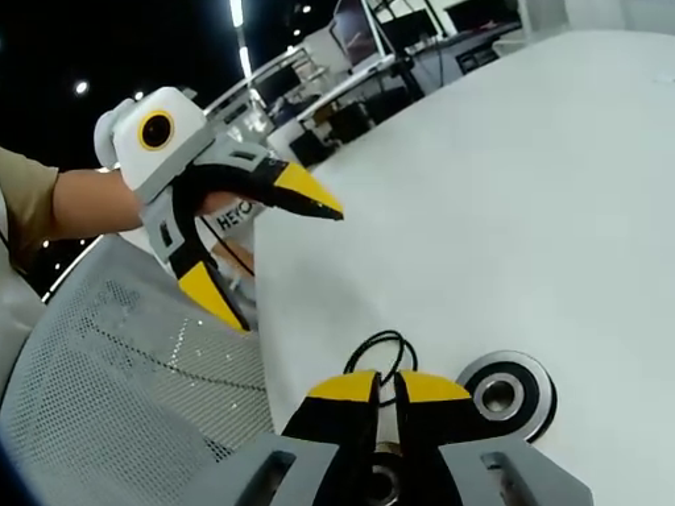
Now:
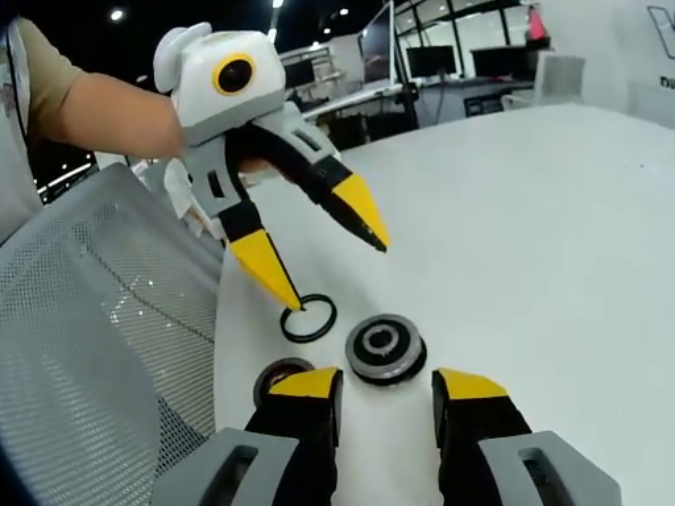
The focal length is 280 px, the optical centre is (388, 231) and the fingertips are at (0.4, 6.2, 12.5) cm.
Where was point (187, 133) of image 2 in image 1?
[139, 194]
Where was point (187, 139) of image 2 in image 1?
[141, 199]
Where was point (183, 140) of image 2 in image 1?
[139, 201]
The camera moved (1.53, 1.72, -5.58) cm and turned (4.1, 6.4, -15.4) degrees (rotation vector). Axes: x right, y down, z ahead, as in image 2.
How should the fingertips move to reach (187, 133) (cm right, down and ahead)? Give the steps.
Match in image 1: (139, 194)
Lens distortion: large, but it has little effect on this depth
Without the rotation = (139, 194) rotated by (-4.1, -6.4, 15.4) degrees = (101, 136)
Shift in x = 101 - 187 = -86 px
Pixels from centre = 101 - 388 = -287 px
Depth = (focal length * move right - pixels from centre * move ahead) / shift = (280 * 1.53 - (-287) * (-5.58)) / (-86) = (428.4 - 1601.46) / (-86) = -1173.06 / (-86) = 13.6 cm
Right of the camera ≈ -12.7 cm
Down from the camera ≈ -6.2 cm
Offset = (right, down, depth) - fingertips = (-12.7, -6.2, 13.6) - (0.4, 6.2, 12.5) = (-13.1, -12.4, 1.1) cm
Between the fingers? no
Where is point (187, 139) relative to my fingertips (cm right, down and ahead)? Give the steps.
Match in image 1: (141, 199)
Lens distortion: large, but it has little effect on this depth
Without the rotation = (141, 199) rotated by (-4.1, -6.4, 15.4) degrees = (101, 142)
Shift in x = 101 - 187 = -86 px
Pixels from centre = 101 - 388 = -287 px
Depth = (focal length * move right - pixels from centre * move ahead) / shift = (280 * 1.53 - (-287) * (-5.58)) / (-86) = (428.4 - 1601.46) / (-86) = -1173.06 / (-86) = 13.6 cm
Right of the camera ≈ -12.6 cm
Down from the camera ≈ -5.9 cm
Offset = (right, down, depth) - fingertips = (-12.6, -5.9, 13.6) - (0.4, 6.2, 12.5) = (-13.0, -12.1, 1.1) cm
Between the fingers? no
